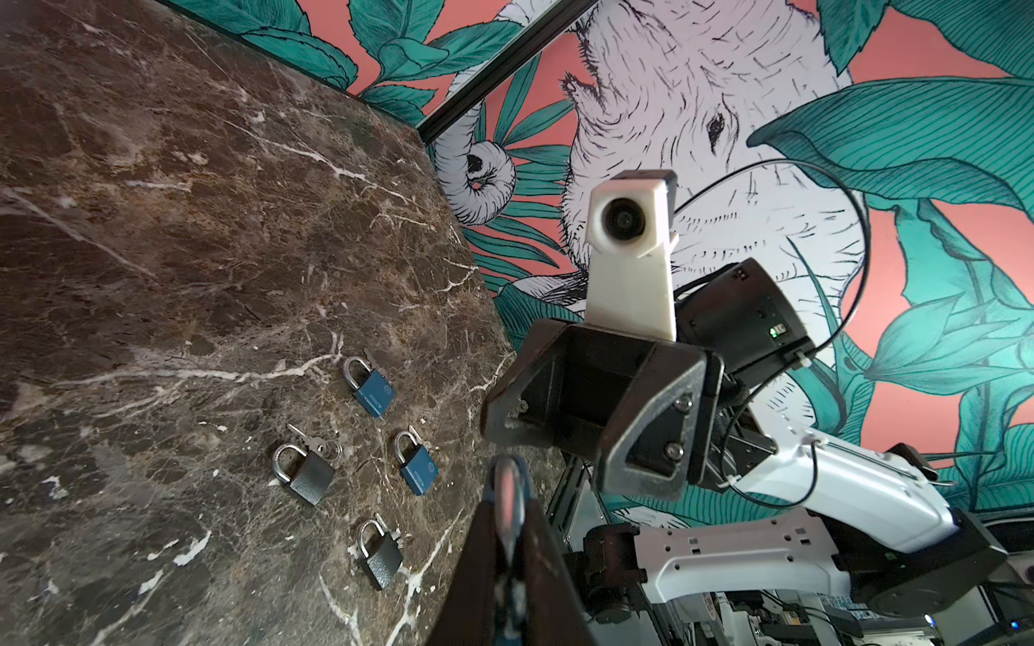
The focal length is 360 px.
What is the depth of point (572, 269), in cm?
74.3
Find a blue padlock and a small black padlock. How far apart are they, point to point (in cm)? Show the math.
Blue padlock: pixel (418, 469), depth ~ 38.8 cm
Small black padlock: pixel (382, 561), depth ~ 32.0 cm
Gap in the image plane ~ 5.0 cm
Depth gap = 38.8 - 32.0 = 6.8 cm
Distance = sqrt(gap in the image plane**2 + depth gap**2) = sqrt(5.0**2 + 6.8**2) = 8.4 cm
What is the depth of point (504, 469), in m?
0.10
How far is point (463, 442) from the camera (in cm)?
48.9
